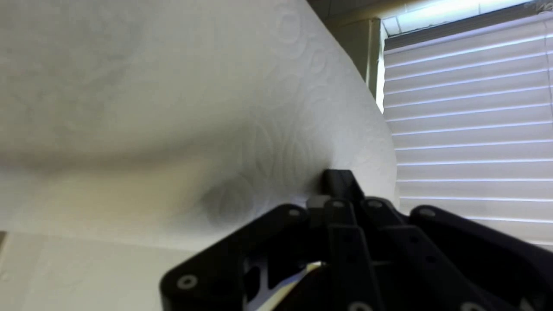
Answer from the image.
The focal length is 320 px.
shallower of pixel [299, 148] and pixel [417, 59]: pixel [299, 148]
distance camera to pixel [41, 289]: 18.0 cm
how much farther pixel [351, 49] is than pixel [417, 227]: 39.1 cm
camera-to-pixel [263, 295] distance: 10.7 cm
